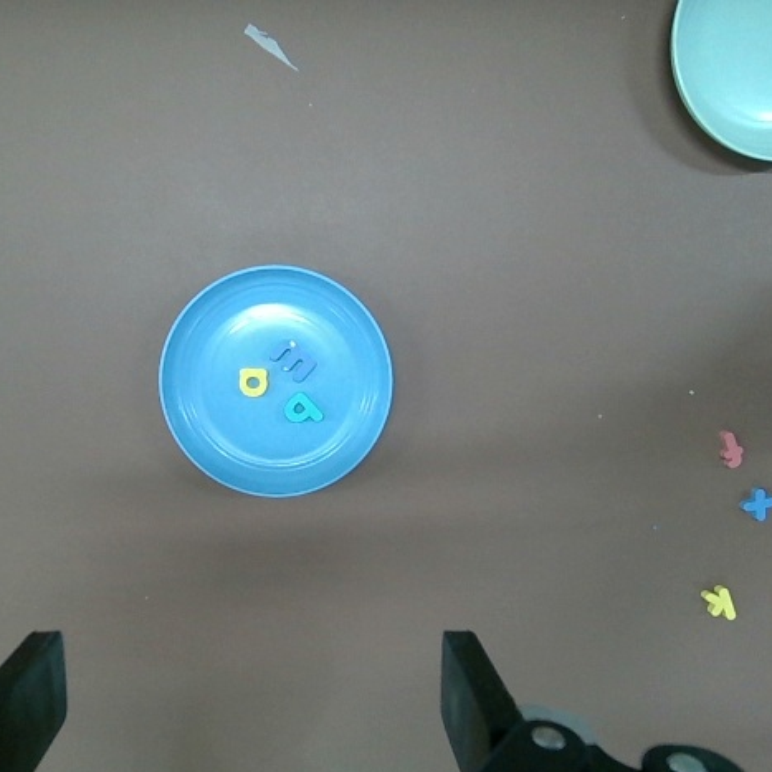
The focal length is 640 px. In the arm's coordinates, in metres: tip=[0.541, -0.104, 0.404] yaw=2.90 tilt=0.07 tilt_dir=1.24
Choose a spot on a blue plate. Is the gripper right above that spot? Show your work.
Blue plate: pixel (275, 371)
Where the gripper would land: (287, 402)
Error right in the image ≈ -0.011 m
Error up in the image ≈ 0.027 m
Image right, in the arm's axes = (cos(yaw), sin(yaw)) = (cos(2.90), sin(2.90)) = (-0.971, 0.239)
Image up, in the arm's axes = (-sin(yaw), cos(yaw)) = (-0.239, -0.971)
Move = error right × image right + error up × image up = -0.011 × (-0.971, 0.239) + 0.027 × (-0.239, -0.971) = (0.004, -0.029) m
Target = tip + move = (0.541, -0.104) + (0.004, -0.029) = (0.545, -0.133) m
Distance to move = √(0.004² + (-0.029)²) = 0.029 m
Lined up (within 0.02 m)? 0.029 ≥ 0.02, so no
